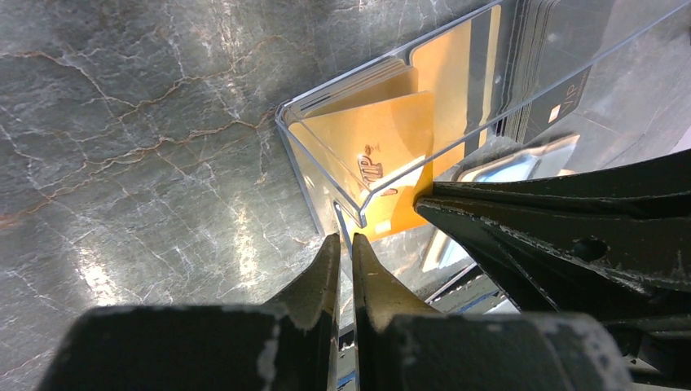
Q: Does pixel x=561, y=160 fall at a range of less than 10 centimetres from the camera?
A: No.
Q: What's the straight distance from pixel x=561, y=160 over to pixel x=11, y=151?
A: 36.0 centimetres.
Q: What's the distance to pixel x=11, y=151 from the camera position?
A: 9.8 centimetres.
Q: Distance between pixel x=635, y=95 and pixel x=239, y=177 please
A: 39.3 centimetres.
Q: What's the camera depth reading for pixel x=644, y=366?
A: 11.0 centimetres.
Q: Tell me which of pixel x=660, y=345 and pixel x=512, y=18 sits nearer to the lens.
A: Pixel x=660, y=345.
